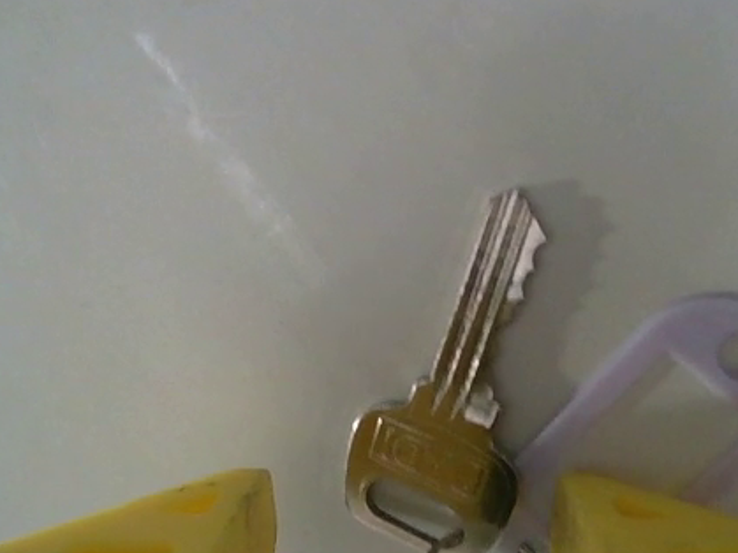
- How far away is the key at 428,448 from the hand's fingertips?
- 0.8 cm
